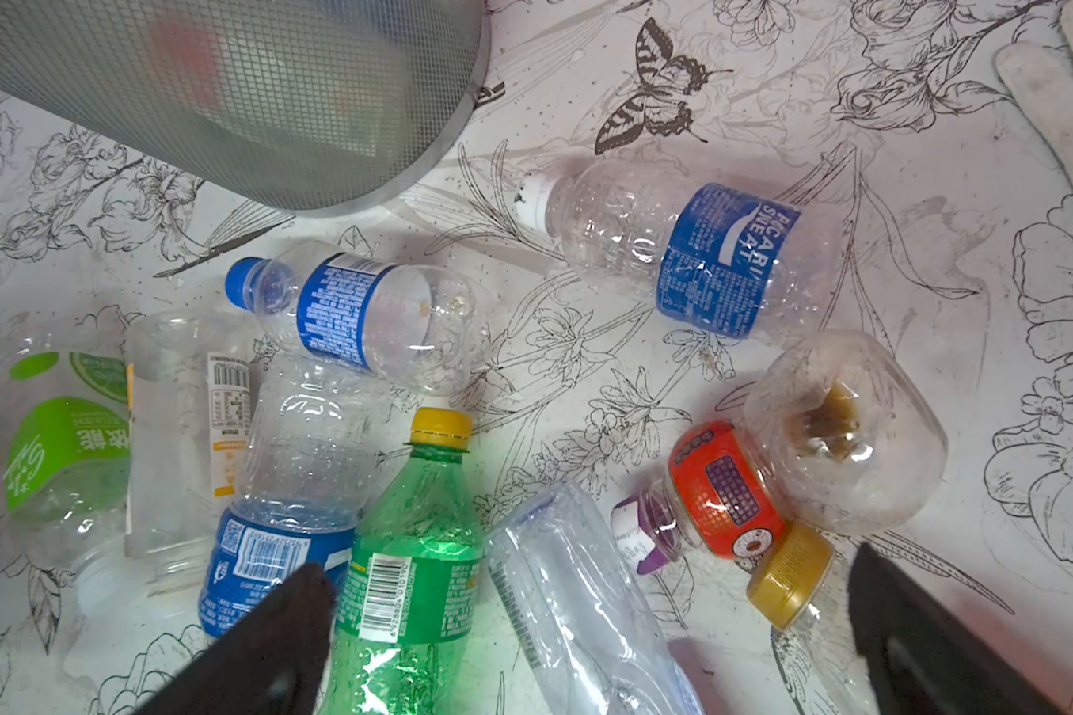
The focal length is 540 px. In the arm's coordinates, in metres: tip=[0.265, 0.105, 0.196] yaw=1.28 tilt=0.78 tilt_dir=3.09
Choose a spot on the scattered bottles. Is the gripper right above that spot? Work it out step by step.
Scattered bottles: pixel (372, 317)
Going straight down, the gripper lands at: (674, 516)
Offset right in the image ≈ -0.142 m
Offset up in the image ≈ 0.085 m
Image right, in the arm's axes = (cos(yaw), sin(yaw)) = (cos(1.28), sin(1.28)) = (0.287, 0.958)
Image up, in the arm's axes = (-sin(yaw), cos(yaw)) = (-0.958, 0.287)
Move = offset right * image right + offset up * image up = -0.142 * (0.287, 0.958) + 0.085 * (-0.958, 0.287) = (-0.122, -0.112) m
Target = tip + move = (0.265, 0.105) + (-0.122, -0.112) = (0.143, -0.007) m
Length of the move = sqrt((-0.122)^2 + (-0.112)^2) = 0.166 m
Lined up (within 0.02 m)? 0.166 >= 0.02, so no
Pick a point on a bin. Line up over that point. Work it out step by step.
Bin: pixel (214, 5)
Going straight down, the gripper lands at: (674, 516)
Offset right in the image ≈ -0.152 m
Offset up in the image ≈ 0.174 m
Image right, in the arm's axes = (cos(yaw), sin(yaw)) = (cos(1.28), sin(1.28)) = (0.287, 0.958)
Image up, in the arm's axes = (-sin(yaw), cos(yaw)) = (-0.958, 0.287)
Move = offset right * image right + offset up * image up = -0.152 * (0.287, 0.958) + 0.174 * (-0.958, 0.287) = (-0.210, -0.096) m
Target = tip + move = (0.265, 0.105) + (-0.210, -0.096) = (0.055, 0.009) m
Length of the move = sqrt((-0.210)^2 + (-0.096)^2) = 0.231 m
Already lined up (within 0.02 m)? 0.231 >= 0.02, so no
